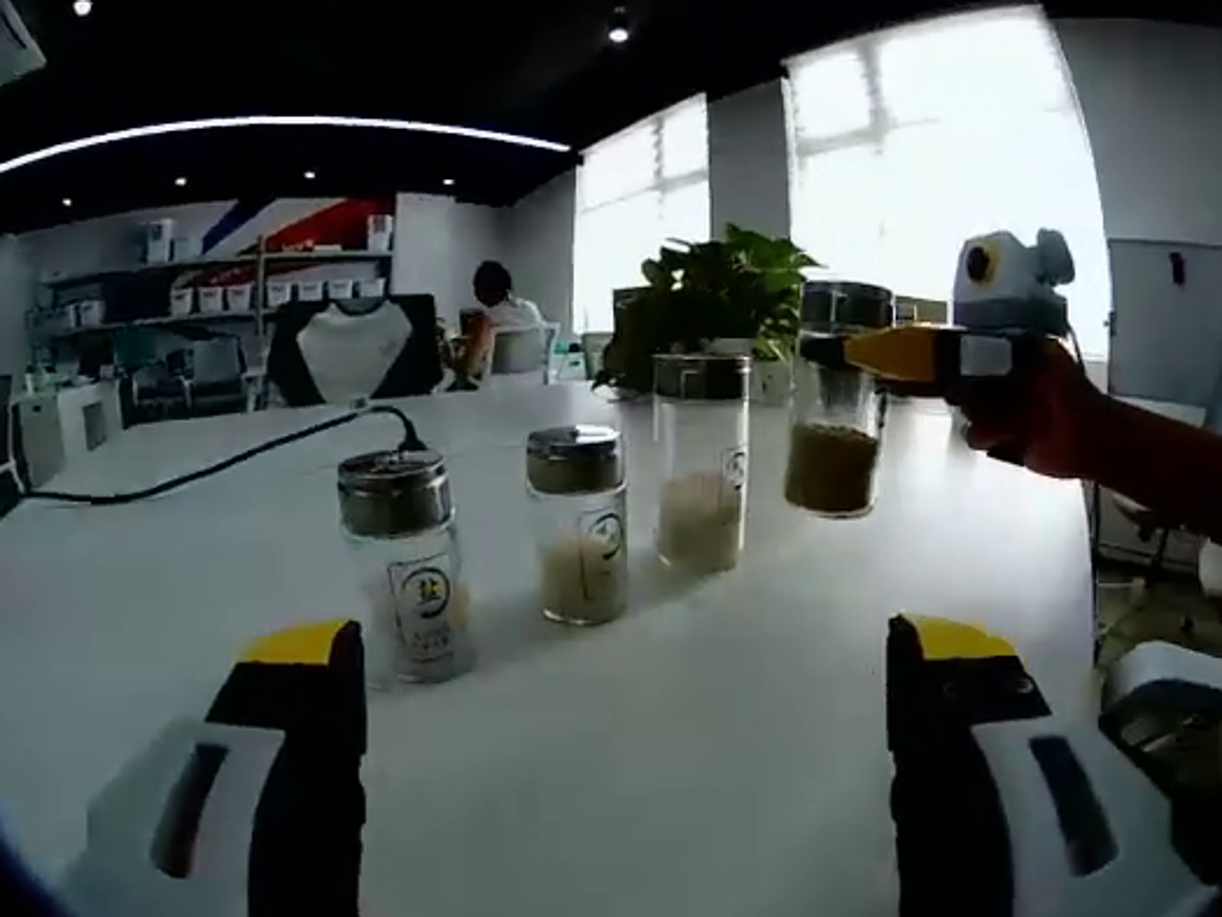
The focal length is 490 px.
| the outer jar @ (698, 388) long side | 120 mm |
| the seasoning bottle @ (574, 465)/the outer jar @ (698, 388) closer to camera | The seasoning bottle |
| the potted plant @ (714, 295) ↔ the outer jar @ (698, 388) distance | 703 mm |
